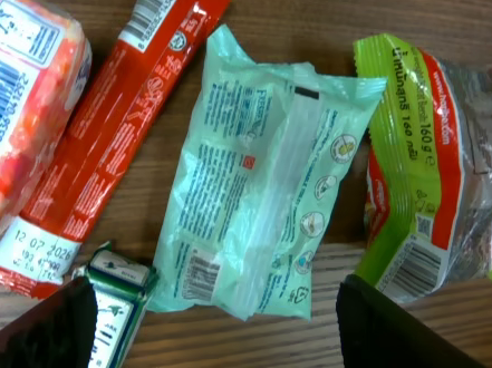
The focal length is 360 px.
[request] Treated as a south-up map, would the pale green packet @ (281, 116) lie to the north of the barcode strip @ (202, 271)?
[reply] no
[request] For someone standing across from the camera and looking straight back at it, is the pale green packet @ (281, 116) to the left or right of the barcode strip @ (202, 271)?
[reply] left
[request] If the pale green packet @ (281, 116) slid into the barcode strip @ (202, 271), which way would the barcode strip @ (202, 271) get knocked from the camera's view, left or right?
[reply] left
